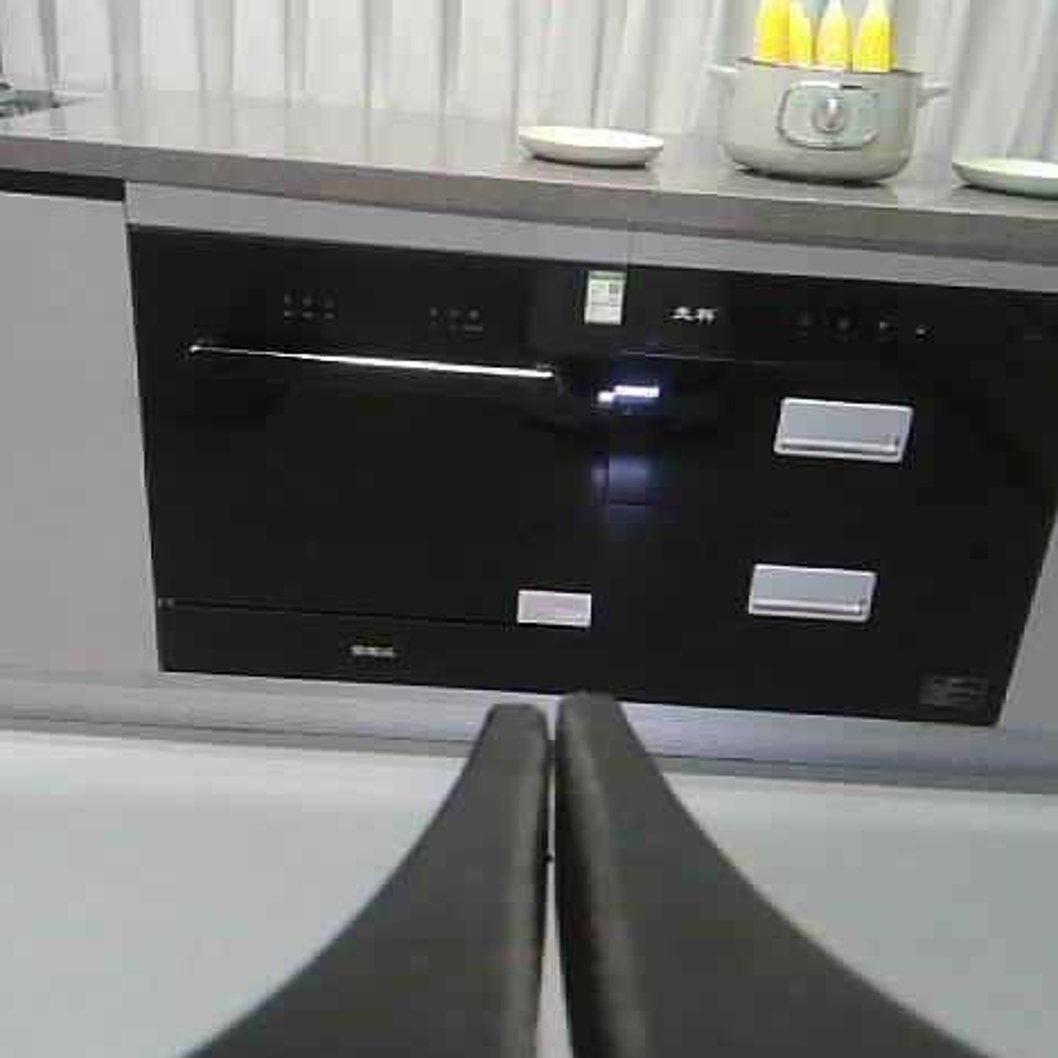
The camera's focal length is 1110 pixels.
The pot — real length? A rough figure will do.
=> Roughly 0.2 m at its longest.
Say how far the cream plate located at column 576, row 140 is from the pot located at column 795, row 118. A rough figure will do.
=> Just about 0.3 m.
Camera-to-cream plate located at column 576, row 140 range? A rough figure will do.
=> 1.5 m.
